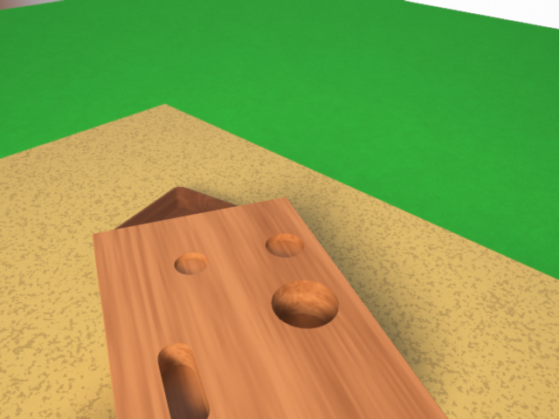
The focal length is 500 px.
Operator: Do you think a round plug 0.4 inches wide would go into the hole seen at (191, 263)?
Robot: yes
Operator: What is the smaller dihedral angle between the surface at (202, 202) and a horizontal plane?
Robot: 90°
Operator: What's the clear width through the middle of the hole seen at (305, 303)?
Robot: 1.1 inches
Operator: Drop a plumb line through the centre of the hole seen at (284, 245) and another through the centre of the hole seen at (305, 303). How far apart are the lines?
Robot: 1.6 inches
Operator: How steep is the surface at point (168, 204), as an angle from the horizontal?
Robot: 90°
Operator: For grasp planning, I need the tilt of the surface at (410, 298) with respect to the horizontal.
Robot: 0°
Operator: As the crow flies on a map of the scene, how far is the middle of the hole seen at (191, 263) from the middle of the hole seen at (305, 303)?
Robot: 2.3 inches
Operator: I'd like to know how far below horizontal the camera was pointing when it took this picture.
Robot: 34°
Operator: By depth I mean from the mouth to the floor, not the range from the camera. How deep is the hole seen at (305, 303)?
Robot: 0.8 inches
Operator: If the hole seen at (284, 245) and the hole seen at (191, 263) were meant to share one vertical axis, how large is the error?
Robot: 1.8 inches
